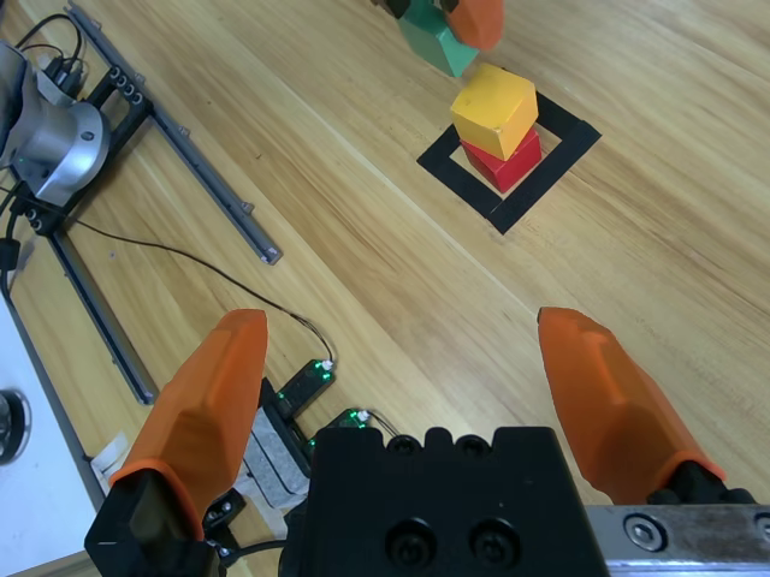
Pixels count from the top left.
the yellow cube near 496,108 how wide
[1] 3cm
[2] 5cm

2

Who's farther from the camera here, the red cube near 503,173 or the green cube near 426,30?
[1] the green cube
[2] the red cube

2

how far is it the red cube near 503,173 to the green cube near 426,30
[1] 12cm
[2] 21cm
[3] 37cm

1

